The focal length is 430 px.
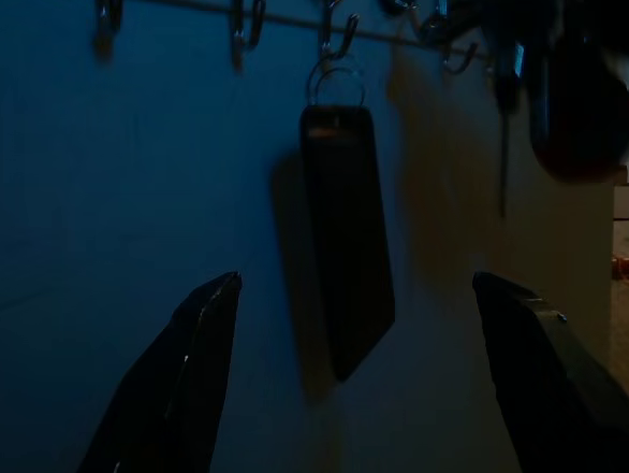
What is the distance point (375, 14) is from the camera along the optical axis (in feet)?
0.637

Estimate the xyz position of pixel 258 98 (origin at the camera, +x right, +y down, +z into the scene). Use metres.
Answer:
(-0.020, -0.049, 0.153)

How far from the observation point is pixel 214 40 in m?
0.138

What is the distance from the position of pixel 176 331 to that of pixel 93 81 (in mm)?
74

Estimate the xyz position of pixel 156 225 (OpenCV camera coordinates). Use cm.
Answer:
(-4.7, -0.3, 12.9)

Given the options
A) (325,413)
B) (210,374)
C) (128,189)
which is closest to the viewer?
(210,374)

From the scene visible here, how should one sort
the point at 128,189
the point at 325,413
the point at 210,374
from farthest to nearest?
1. the point at 325,413
2. the point at 128,189
3. the point at 210,374

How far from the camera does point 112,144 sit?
4.67 inches

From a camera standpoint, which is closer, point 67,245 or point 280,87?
point 67,245

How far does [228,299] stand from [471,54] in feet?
0.739

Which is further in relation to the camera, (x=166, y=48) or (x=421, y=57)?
(x=421, y=57)

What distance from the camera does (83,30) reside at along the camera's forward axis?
11.0 centimetres

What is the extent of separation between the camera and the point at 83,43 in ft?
0.363

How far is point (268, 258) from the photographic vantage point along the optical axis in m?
0.161

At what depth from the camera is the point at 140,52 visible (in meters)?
0.121

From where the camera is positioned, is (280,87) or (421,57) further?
(421,57)

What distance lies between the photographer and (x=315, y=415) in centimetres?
18.0

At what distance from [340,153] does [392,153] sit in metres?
0.056

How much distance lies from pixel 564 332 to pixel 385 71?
0.530 feet

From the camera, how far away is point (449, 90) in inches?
9.49

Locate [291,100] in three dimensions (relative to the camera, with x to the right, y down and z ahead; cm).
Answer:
(-0.9, -5.2, 16.5)
